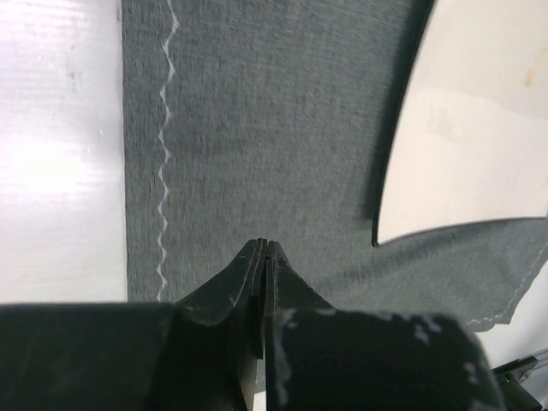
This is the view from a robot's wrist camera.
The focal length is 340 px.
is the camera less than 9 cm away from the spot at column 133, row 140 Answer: No.
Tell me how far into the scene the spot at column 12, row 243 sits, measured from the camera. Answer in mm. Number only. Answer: 169
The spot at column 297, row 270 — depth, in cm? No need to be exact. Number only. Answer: 25
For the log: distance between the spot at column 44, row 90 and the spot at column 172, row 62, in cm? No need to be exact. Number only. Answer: 5
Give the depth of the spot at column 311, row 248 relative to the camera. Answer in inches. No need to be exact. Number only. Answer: 10
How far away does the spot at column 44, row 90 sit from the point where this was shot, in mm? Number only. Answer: 140
